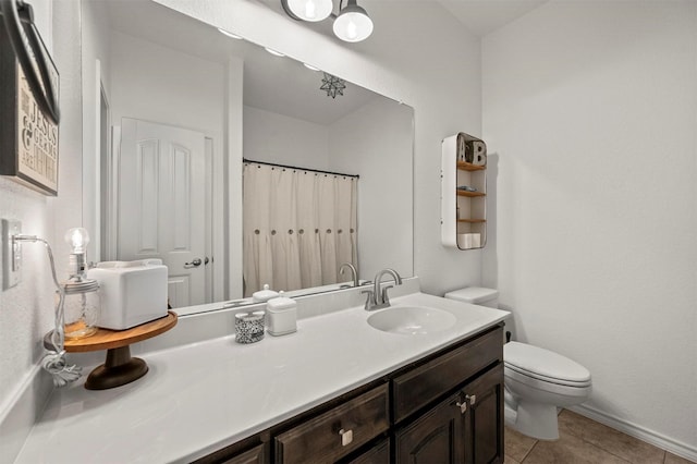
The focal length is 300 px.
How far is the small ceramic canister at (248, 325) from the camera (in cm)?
105.9
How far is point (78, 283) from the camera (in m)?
0.768
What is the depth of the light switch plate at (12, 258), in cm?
53.5
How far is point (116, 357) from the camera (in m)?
0.766
